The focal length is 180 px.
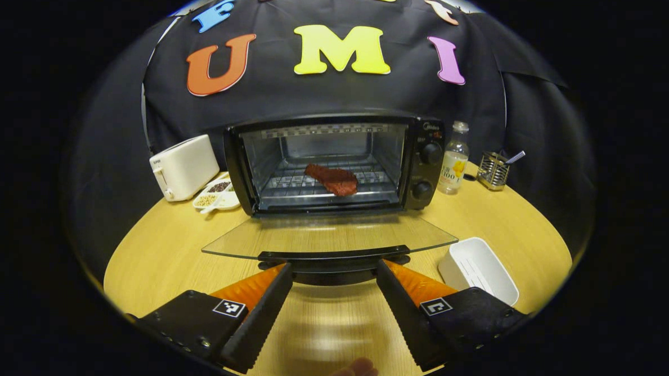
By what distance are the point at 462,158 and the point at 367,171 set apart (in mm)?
219

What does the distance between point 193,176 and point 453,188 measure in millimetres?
678

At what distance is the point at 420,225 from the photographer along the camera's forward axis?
291 millimetres

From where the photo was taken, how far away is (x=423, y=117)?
0.21m

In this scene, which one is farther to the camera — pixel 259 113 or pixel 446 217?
pixel 259 113

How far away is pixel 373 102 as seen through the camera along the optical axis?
53.0 cm

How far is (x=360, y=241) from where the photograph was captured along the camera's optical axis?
27.1cm

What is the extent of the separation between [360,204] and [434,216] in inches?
6.05

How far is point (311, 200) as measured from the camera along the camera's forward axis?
0.31m

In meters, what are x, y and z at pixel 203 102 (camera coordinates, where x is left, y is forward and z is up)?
(0.475, 0.452, 0.354)

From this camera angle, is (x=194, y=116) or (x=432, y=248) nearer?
(x=432, y=248)

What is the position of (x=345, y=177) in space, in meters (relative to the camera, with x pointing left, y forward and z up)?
(-0.018, 0.309, 0.020)

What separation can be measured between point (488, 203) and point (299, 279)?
1.498ft

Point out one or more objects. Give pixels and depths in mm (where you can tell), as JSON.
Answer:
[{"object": "dark reddish-brown steak", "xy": [332, 179], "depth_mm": 308}, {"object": "toaster", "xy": [183, 166], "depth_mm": 349}, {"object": "ribbed tray", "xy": [478, 267]}, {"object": "clear glass door", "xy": [329, 239]}, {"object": "mesh holder", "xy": [492, 170]}, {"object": "bottle", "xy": [453, 161], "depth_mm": 320}]

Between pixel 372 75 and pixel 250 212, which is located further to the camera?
pixel 372 75

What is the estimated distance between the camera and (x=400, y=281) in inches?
4.08

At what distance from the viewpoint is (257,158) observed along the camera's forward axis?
0.977ft

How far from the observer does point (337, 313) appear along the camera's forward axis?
0.17 meters
